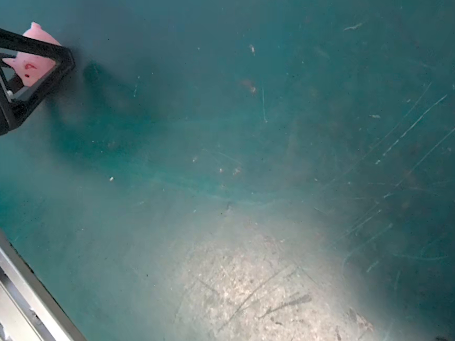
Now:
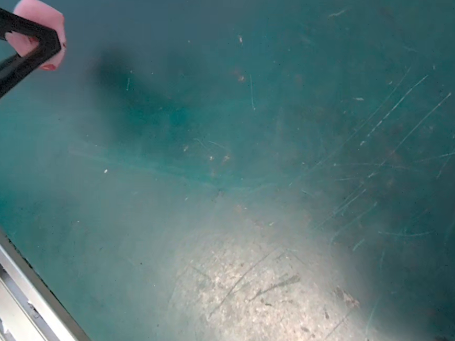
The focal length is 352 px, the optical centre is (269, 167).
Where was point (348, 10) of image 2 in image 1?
[365, 23]
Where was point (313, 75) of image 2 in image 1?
[327, 89]
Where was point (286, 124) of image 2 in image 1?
[299, 138]
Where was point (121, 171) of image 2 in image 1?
[127, 179]
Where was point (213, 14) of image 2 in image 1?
[224, 21]
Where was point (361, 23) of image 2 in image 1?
[378, 38]
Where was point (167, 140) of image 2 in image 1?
[175, 150]
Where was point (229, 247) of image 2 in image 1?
[239, 262]
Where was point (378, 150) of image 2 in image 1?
[394, 170]
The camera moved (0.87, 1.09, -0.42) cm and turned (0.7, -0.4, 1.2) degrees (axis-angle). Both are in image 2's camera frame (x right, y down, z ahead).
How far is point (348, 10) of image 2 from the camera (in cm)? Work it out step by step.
Same point in image 1: (365, 23)
Lens distortion: small, but non-square pixels can throw off triangulation
Estimated depth ≈ 20.8 cm
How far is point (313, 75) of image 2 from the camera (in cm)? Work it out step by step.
Same point in image 1: (327, 89)
Lens distortion: small, but non-square pixels can throw off triangulation
Estimated depth ≈ 21.1 cm
